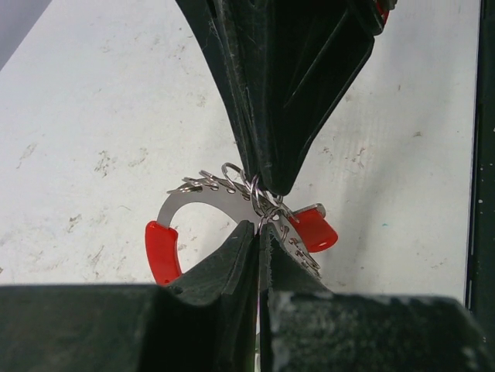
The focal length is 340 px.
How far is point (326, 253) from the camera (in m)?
0.240
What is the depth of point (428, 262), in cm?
21.5
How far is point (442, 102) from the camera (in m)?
0.262
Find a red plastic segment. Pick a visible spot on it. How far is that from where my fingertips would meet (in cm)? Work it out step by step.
Where the fingertips would meet: at (258, 228), depth ≈ 14.9 cm
Red plastic segment: at (162, 235), depth ≈ 17.4 cm
Forward = object depth − fingertip depth = 17.4 − 14.9 = 2.5 cm
Right of the fingertips ≈ -5.1 cm
Down from the fingertips ≈ 0.7 cm
Straight-line distance = √(forward² + right² + down²) = √(2.5² + (-5.1)² + 0.7²) = 5.7 cm
